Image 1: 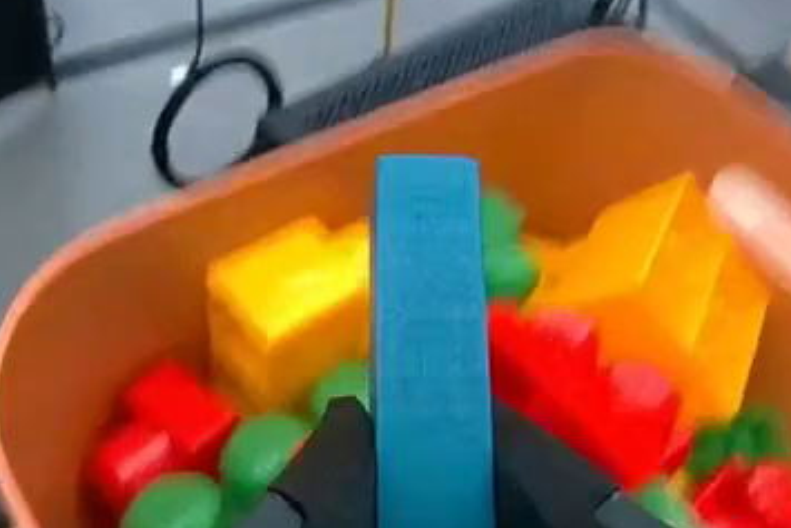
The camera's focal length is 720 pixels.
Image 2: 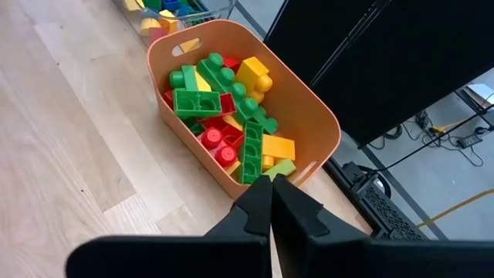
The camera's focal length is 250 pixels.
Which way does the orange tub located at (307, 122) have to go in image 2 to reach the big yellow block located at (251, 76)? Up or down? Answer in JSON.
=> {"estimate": "up"}
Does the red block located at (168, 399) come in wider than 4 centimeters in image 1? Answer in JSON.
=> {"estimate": false}
